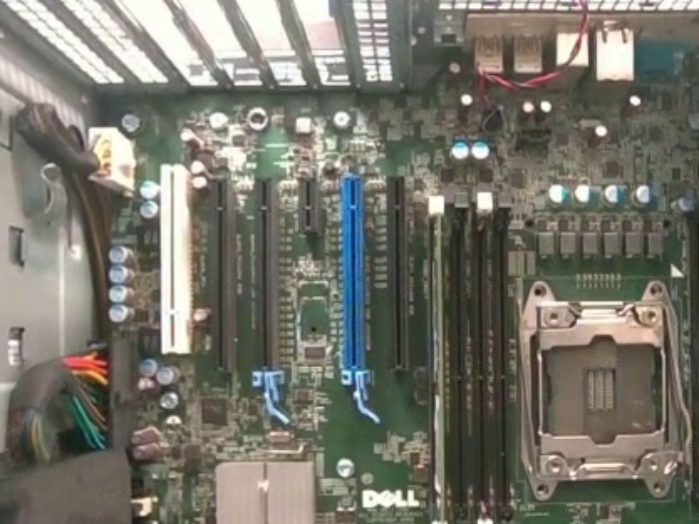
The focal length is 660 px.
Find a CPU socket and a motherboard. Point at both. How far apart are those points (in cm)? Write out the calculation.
CPU socket: pixel (597, 395), depth ≈ 31.5 cm
Motherboard: pixel (455, 328), depth ≈ 31.5 cm
Gap across the image ≈ 7.5 cm
Depth gap = 31.5 - 31.5 = 0.0 cm
Straight-line distance = √(gap across the image² + depth gap²) = √(7.5² + 0.0²) = 7.5 cm
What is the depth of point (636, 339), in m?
0.309
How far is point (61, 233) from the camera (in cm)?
28.5
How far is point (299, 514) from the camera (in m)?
0.305
